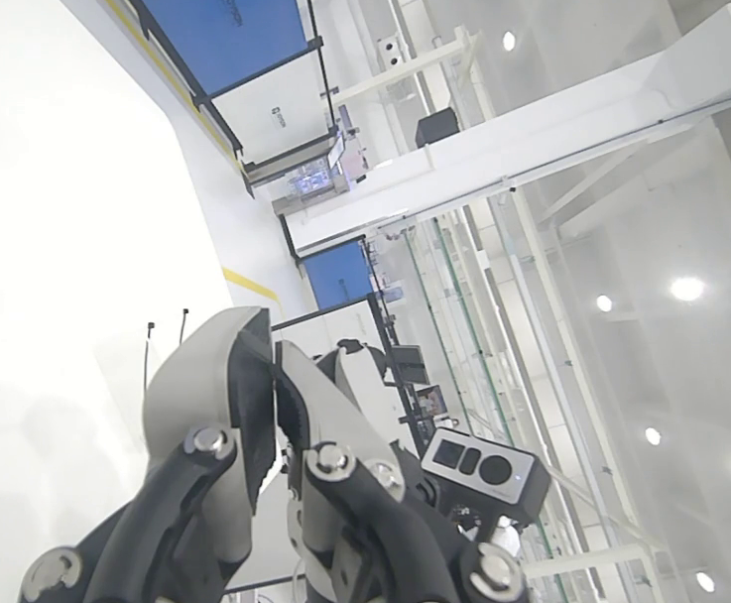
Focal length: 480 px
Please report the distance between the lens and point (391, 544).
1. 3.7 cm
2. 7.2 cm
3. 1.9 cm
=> 2.
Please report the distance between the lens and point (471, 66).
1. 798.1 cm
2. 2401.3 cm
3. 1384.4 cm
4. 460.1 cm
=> 4.
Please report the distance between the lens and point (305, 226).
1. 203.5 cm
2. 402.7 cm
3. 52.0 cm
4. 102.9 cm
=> 2.
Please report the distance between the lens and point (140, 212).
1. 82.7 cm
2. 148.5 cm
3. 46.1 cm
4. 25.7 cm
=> 3.
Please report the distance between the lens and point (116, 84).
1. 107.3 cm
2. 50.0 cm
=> 2.
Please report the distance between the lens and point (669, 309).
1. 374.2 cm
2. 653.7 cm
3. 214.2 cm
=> 1.
